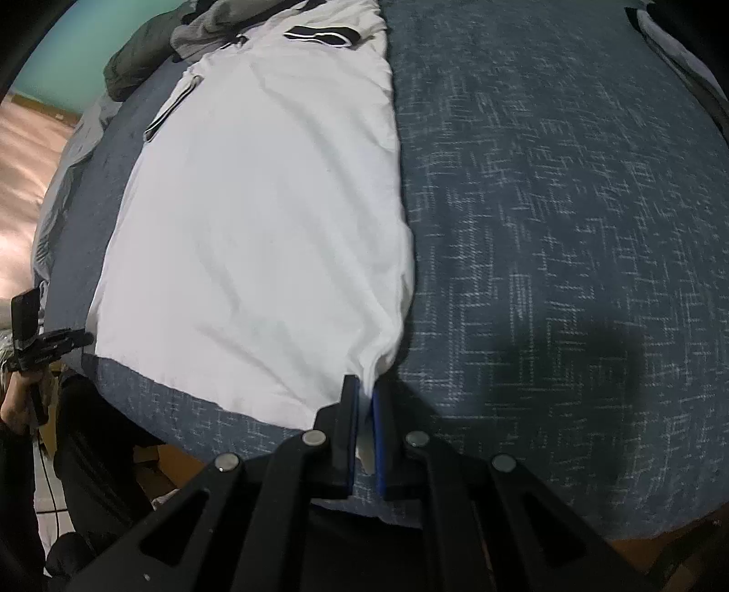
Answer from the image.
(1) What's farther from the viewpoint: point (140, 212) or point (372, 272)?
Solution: point (140, 212)
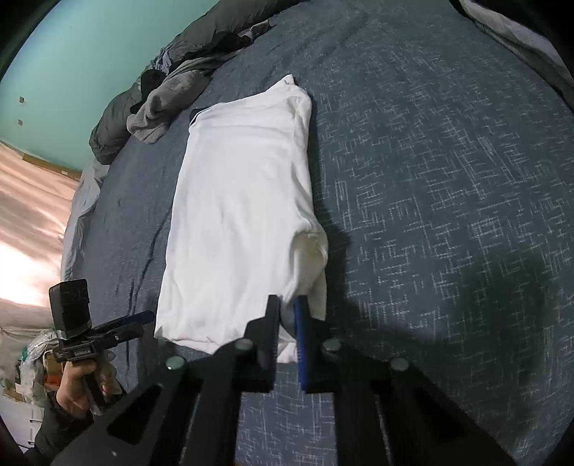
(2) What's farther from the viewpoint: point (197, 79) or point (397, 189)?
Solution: point (197, 79)
